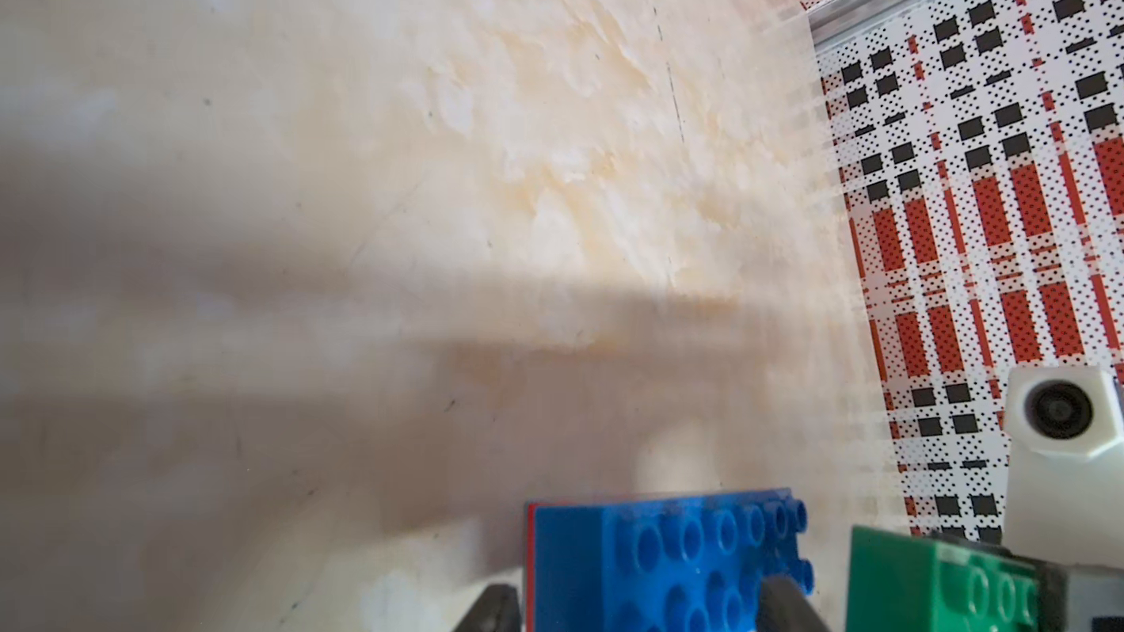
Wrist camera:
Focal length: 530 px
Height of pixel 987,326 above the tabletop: 3.8 inches.
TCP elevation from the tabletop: 2.5 inches.
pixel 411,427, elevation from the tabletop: 0.0 inches.
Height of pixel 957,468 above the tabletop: 1.6 inches.
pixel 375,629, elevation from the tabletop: 0.0 inches.
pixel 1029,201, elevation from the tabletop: 6.1 inches.
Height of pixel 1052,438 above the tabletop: 5.0 inches.
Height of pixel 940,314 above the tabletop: 2.2 inches.
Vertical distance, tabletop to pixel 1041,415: 5.0 inches.
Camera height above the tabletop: 5.0 inches.
